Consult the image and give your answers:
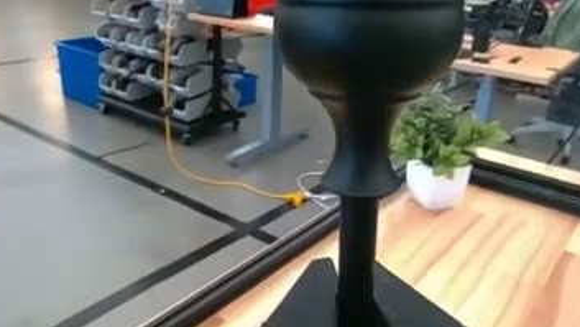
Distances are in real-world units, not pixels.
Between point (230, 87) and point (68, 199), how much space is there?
137.2cm

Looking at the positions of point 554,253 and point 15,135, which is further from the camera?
point 15,135

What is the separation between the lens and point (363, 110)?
8.3 centimetres

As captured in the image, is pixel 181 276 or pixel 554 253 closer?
pixel 554 253

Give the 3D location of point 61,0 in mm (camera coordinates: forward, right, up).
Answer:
(5874, -2461, 1746)

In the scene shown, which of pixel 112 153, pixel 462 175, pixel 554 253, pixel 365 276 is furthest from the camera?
pixel 112 153

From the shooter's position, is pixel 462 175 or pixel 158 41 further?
pixel 158 41

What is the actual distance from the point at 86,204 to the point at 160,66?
1067 mm

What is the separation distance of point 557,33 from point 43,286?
3122mm

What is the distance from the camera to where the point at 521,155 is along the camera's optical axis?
3.331 metres

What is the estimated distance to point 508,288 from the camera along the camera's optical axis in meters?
0.584

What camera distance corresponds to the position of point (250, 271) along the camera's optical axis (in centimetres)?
56.4

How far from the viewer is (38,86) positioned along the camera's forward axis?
4.081m

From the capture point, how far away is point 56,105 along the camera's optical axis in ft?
12.254

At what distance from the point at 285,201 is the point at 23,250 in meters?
1.176

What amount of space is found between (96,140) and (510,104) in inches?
117.50

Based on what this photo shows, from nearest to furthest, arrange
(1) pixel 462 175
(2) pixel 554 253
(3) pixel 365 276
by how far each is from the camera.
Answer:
1. (3) pixel 365 276
2. (2) pixel 554 253
3. (1) pixel 462 175

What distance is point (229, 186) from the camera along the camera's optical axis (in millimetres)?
2753

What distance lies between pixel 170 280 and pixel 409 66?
2.025 meters

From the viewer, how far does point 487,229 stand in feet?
2.324

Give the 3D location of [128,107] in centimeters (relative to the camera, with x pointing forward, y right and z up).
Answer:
(343.1, -102.3, 35.0)

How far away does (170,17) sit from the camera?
2.908 meters

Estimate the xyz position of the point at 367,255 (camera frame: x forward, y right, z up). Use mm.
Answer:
(90, 13, -16)
